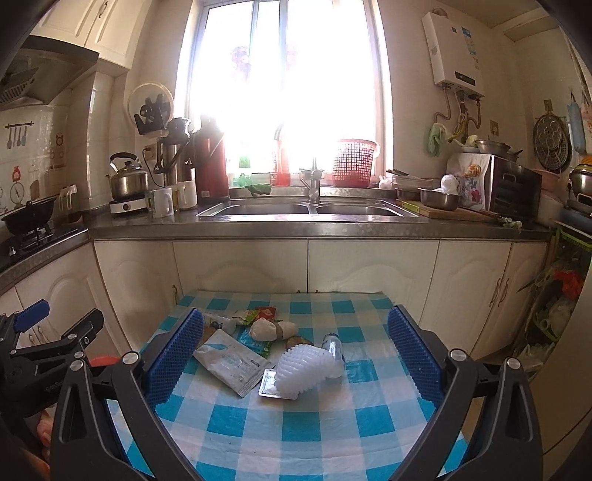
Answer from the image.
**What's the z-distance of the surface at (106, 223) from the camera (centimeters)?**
63.0 cm.

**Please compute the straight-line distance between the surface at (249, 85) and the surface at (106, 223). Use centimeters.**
100.8 cm.

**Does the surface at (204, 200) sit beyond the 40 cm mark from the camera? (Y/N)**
Y.

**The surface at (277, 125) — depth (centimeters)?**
108.5 cm.

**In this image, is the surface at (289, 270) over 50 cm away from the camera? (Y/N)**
Y.

